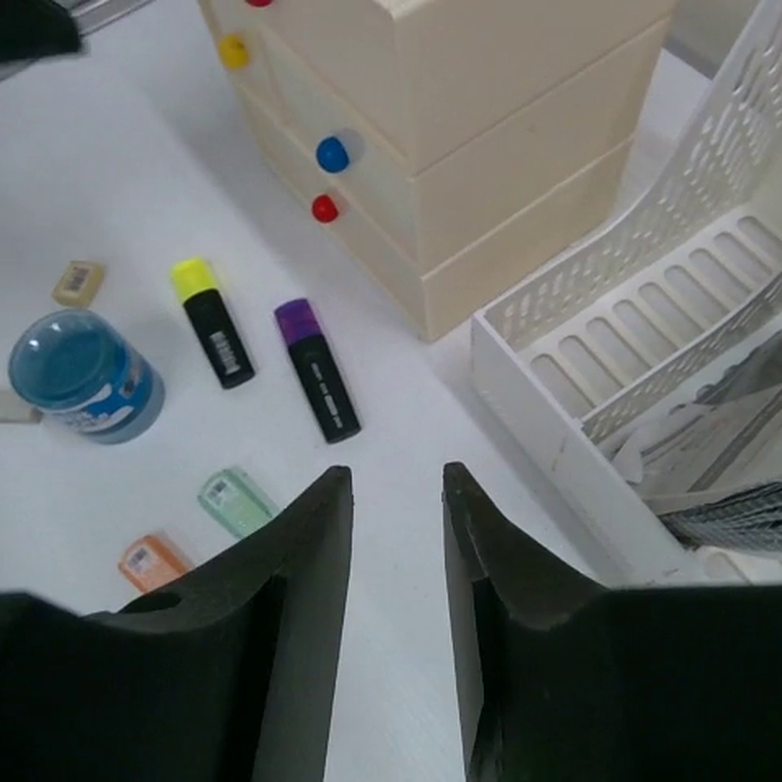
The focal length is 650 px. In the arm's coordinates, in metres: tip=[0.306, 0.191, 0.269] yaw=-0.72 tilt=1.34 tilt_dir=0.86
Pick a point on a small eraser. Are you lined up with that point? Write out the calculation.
Small eraser: at (82, 277)
Going straight down, the gripper lands at: (434, 623)
Offset right in the picture ≈ -0.252 m
Offset up in the picture ≈ 0.240 m
Picture right, in the arm's axes = (cos(yaw), sin(yaw)) = (cos(-0.72), sin(-0.72)) = (0.752, -0.659)
Picture up, in the arm's axes = (-sin(yaw), cos(yaw)) = (0.659, 0.752)
Move = offset right × picture right + offset up × picture up = -0.252 × (0.752, -0.659) + 0.240 × (0.659, 0.752) = (-0.031, 0.347) m
New position = tip + move = (0.306, 0.191) + (-0.031, 0.347) = (0.275, 0.538) m
Distance to move = √((-0.031)² + 0.347²) = 0.348 m
Lined up (within 0.02 m)? 0.348 ≥ 0.02, so no
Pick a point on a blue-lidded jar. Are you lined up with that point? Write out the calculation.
Blue-lidded jar: at (75, 367)
Going straight down, the gripper lands at: (434, 623)
Offset right in the picture ≈ -0.204 m
Offset up in the picture ≈ 0.135 m
Picture right, in the arm's axes = (cos(yaw), sin(yaw)) = (cos(-0.72), sin(-0.72)) = (0.752, -0.659)
Picture up, in the arm's axes = (-sin(yaw), cos(yaw)) = (0.659, 0.752)
Move = offset right × picture right + offset up × picture up = -0.204 × (0.752, -0.659) + 0.135 × (0.659, 0.752) = (-0.064, 0.236) m
New position = tip + move = (0.306, 0.191) + (-0.064, 0.236) = (0.242, 0.427) m
Distance to move = √((-0.064)² + 0.236²) = 0.245 m
Lined up (within 0.02 m)? 0.245 ≥ 0.02, so no
